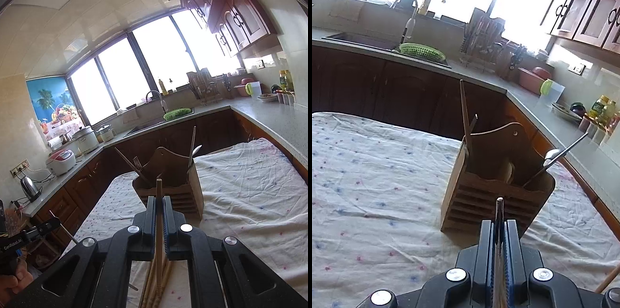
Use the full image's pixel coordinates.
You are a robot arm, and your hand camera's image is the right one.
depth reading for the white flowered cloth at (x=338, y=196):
38.2 cm.
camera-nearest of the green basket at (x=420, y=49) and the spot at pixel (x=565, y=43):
The green basket at (x=420, y=49).
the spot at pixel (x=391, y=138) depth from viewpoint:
60.5 cm.
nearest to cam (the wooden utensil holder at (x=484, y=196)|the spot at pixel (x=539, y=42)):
The wooden utensil holder at (x=484, y=196).
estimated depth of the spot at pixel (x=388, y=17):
161.3 cm.
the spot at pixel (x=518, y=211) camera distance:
39.8 cm.
